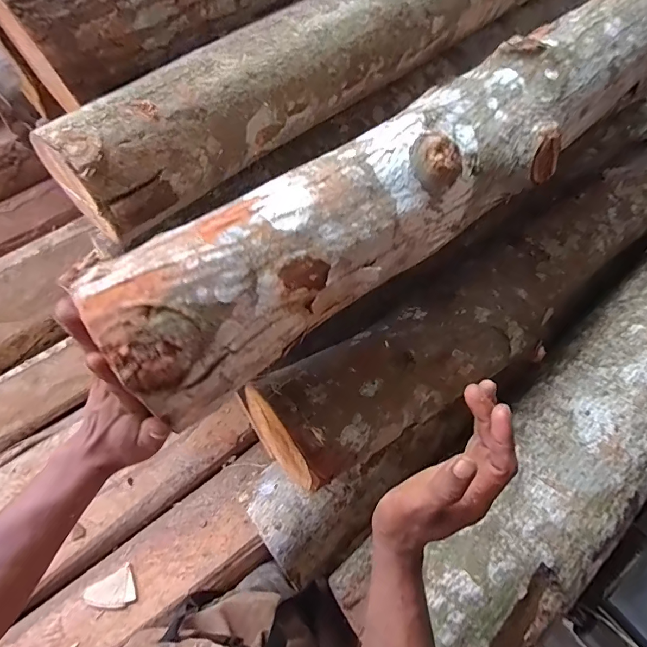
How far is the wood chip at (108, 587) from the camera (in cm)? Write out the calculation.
Edges: (84, 603), (132, 572)
Real size ≈ 9.0 cm
Size in pixels = √((132 - 84)² + (603 - 572)²) = 57 px
Focal length ≈ 430 px
Depth = focal length · real size / size in pixels = 430 · 9.0 / 57 = 67.9 cm
